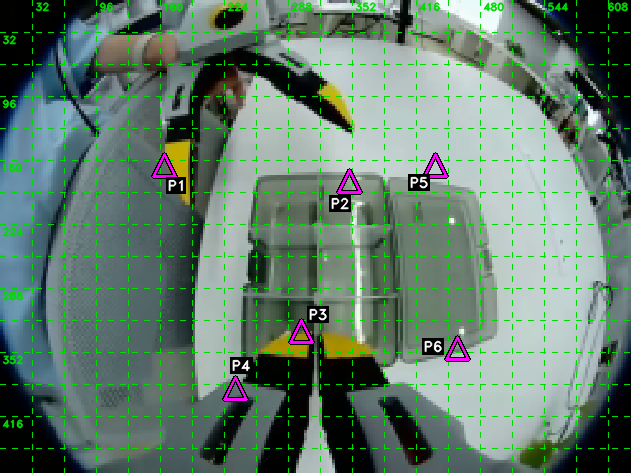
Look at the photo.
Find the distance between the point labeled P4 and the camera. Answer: Looks like 52 millimeters.
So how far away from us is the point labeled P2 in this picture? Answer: Estimated at 184 millimeters.
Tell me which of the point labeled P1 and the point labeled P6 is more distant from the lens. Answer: The point labeled P1, by depth.
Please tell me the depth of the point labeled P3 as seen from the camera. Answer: It's 180 millimeters away.
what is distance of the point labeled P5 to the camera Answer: Its depth is about 235 millimeters.
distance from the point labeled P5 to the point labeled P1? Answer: Just about 358 millimeters.
